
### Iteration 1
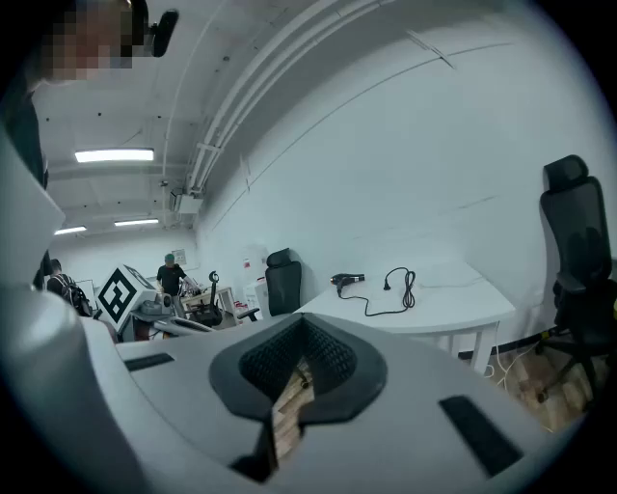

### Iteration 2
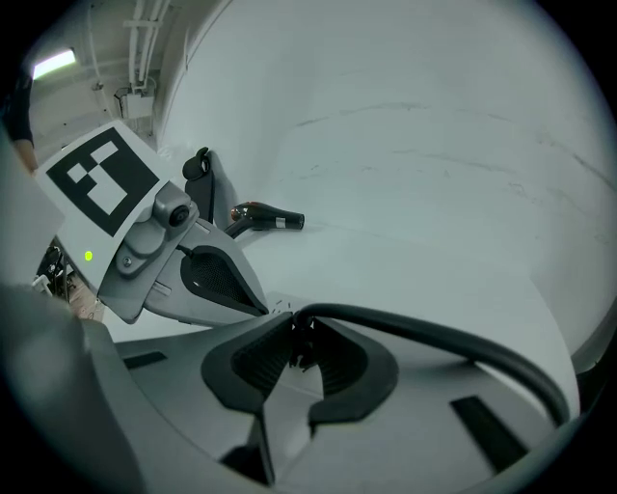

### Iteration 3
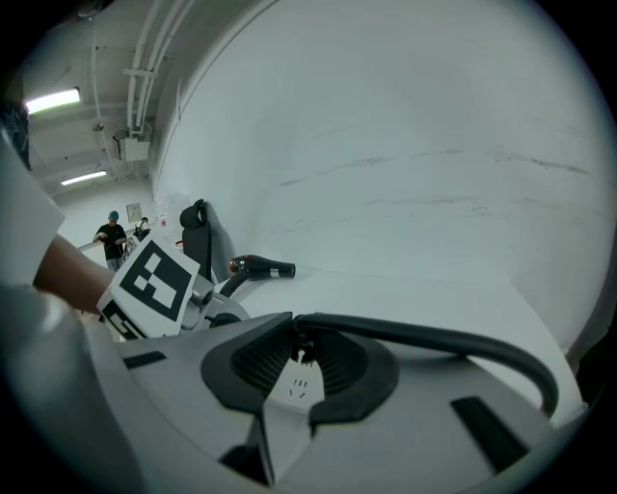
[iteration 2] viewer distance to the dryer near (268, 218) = 0.4 meters
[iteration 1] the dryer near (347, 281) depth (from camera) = 1.0 meters
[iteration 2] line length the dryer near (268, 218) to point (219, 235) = 0.3 meters
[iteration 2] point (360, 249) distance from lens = 0.3 meters
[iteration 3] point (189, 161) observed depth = 0.9 meters
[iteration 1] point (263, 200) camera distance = 1.7 meters
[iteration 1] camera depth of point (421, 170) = 0.7 meters
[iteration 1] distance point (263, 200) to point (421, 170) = 1.6 meters
